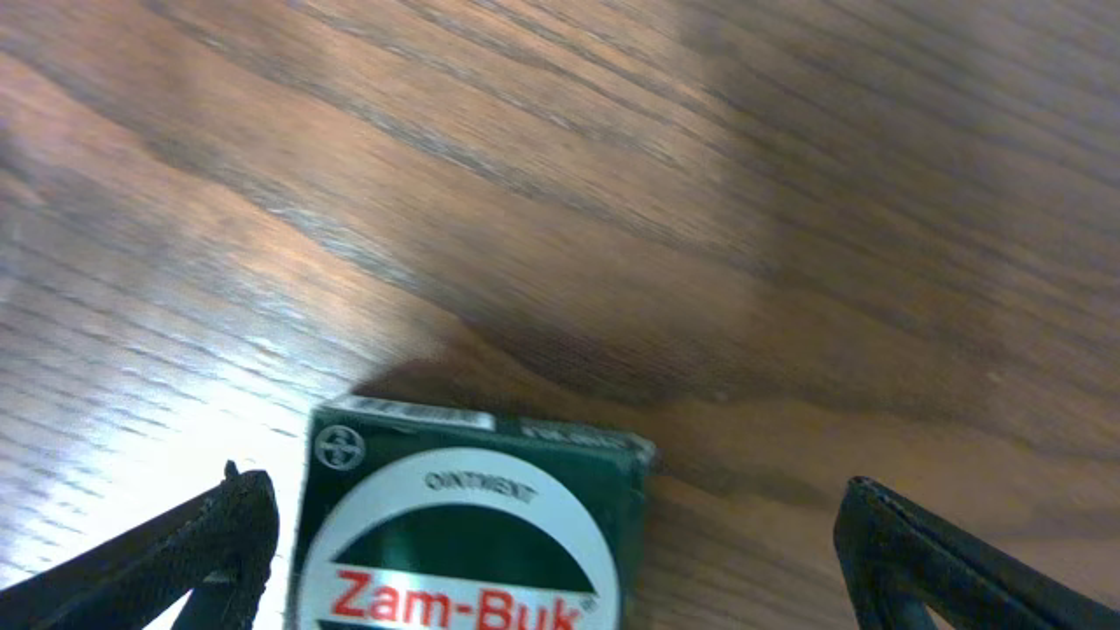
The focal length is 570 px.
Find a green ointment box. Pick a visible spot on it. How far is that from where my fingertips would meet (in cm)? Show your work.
Where the fingertips would meet: pixel (553, 521), depth ~ 9.5 cm
Green ointment box: pixel (473, 510), depth ~ 9.9 cm
Ahead = object depth - fingertip depth = 9.9 - 9.5 = 0.4 cm
Right of the fingertips ~ -1.4 cm
Down from the fingertips ~ 0.0 cm
Distance = sqrt(ahead**2 + right**2 + down**2) = sqrt(0.4**2 + (-1.4)**2 + 0.0**2) = 1.5 cm
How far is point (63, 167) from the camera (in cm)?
11.8
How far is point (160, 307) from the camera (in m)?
0.119
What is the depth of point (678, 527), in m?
0.129
